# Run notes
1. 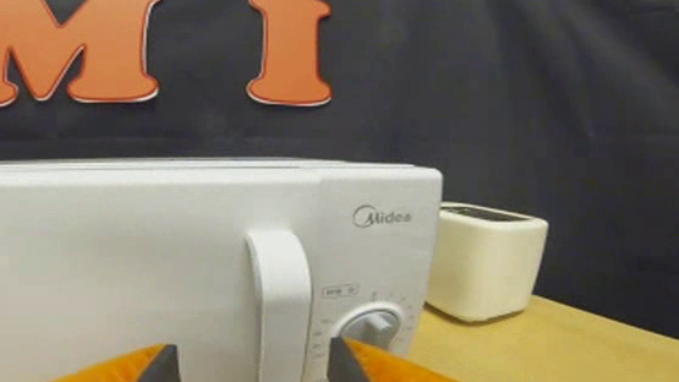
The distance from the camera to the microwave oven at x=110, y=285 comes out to 13.9 centimetres.
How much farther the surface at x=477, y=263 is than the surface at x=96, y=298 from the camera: 20.9 centimetres.
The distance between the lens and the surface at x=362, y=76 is 59.7 centimetres.
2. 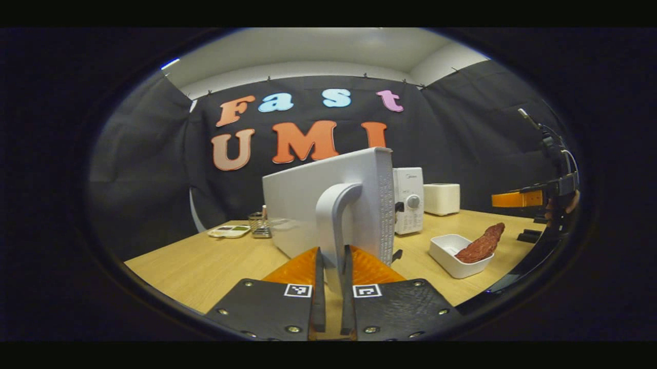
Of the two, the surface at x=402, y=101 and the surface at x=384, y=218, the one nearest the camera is the surface at x=384, y=218.
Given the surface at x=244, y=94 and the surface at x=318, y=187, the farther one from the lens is the surface at x=244, y=94.
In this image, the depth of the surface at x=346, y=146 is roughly 88.5 centimetres.
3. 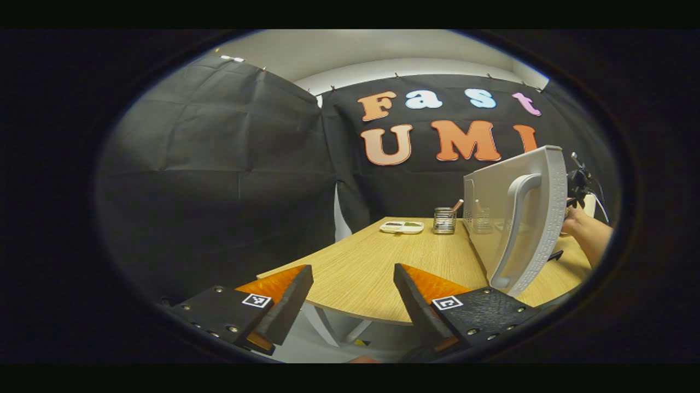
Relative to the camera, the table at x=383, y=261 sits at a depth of 38.8 centimetres.
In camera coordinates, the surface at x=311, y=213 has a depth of 106.0 centimetres.
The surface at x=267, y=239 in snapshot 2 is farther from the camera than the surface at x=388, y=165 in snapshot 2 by 38.9 centimetres.
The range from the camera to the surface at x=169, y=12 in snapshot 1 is 56.9 centimetres.
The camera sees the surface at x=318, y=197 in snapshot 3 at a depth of 112.4 centimetres.
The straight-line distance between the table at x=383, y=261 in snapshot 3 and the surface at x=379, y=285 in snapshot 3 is 10.7 centimetres.
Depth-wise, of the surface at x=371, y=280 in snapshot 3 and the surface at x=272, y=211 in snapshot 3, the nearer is the surface at x=371, y=280 in snapshot 3.
